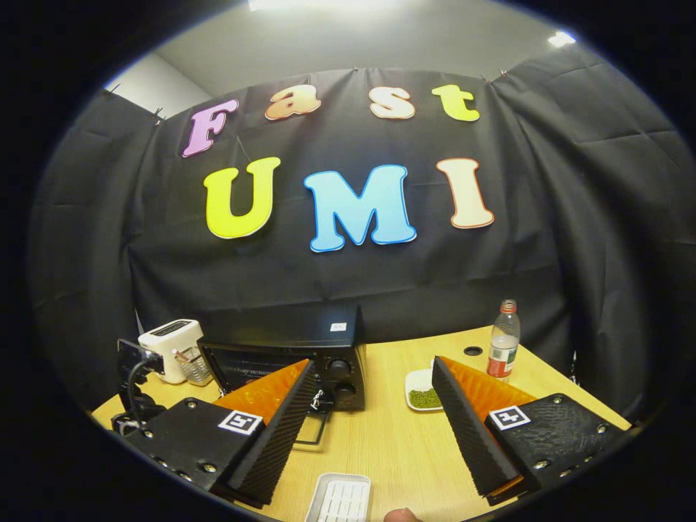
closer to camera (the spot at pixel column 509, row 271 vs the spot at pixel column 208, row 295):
spot at pixel column 509, row 271
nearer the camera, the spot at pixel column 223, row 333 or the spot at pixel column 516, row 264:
spot at pixel column 223, row 333
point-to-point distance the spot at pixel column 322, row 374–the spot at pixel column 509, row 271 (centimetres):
69.2
